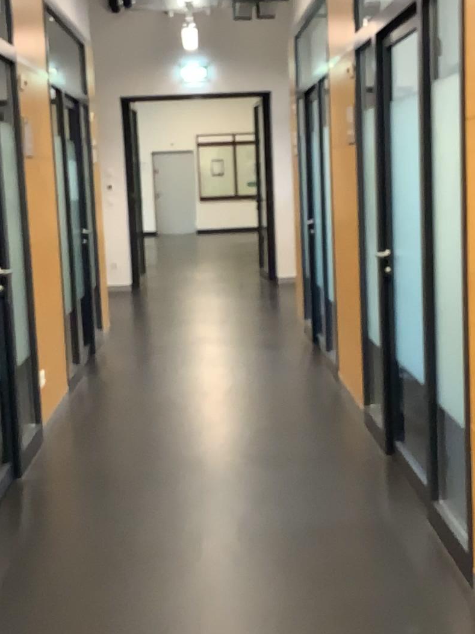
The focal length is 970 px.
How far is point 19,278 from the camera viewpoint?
16.4ft

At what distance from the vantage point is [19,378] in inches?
196

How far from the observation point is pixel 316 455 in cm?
488

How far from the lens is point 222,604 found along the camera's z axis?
327 centimetres

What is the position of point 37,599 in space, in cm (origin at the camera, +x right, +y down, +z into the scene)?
(-68, 97, 337)

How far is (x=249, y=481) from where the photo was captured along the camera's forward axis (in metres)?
4.50

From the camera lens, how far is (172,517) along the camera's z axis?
4086 millimetres

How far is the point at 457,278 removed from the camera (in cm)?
331

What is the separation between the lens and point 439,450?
13.8 feet

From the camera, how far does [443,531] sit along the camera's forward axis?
3.69 m

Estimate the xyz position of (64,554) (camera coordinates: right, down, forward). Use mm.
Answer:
(-661, 906, 3757)

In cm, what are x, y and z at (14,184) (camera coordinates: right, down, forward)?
(-113, -67, 492)
